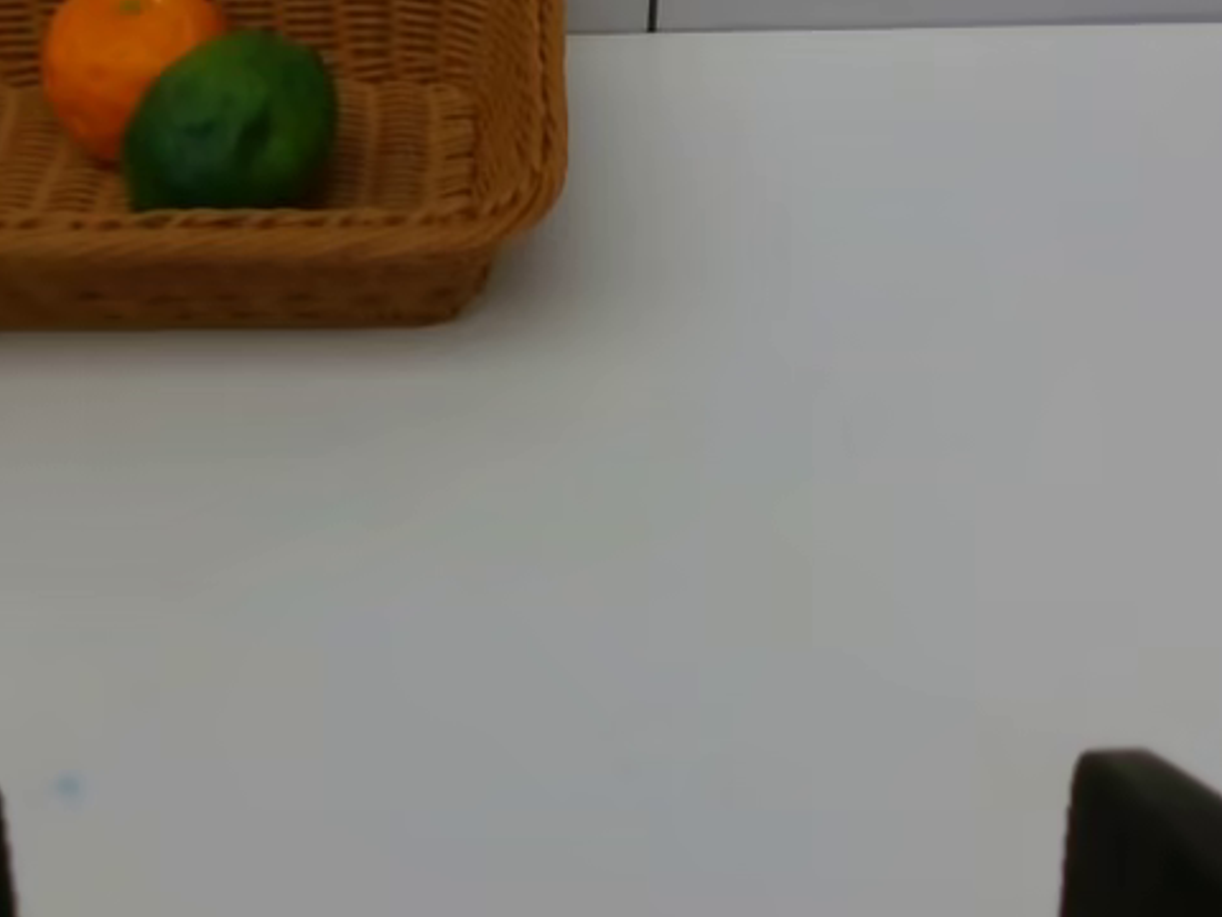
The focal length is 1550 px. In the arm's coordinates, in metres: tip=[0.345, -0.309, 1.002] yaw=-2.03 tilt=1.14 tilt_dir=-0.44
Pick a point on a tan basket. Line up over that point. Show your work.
Tan basket: pixel (133, 289)
Going straight down, the gripper lands: below the picture
Offset right in the picture ≈ -0.121 m
Offset up in the picture ≈ 0.337 m
Picture right, in the arm's axes = (cos(yaw), sin(yaw)) = (cos(-2.03), sin(-2.03)) = (-0.443, -0.896)
Picture up, in the arm's axes = (-sin(yaw), cos(yaw)) = (0.896, -0.443)
Move = offset right · picture right + offset up · picture up = -0.121 · (-0.443, -0.896) + 0.337 · (0.896, -0.443) = (0.356, -0.041) m
Goal = tip + move = (0.345, -0.309) + (0.356, -0.041) = (0.701, -0.350) m
Length of the move = √(0.356² + (-0.041)²) = 0.358 m
Already lined up (within 0.02 m)? 0.358 ≥ 0.02, so no
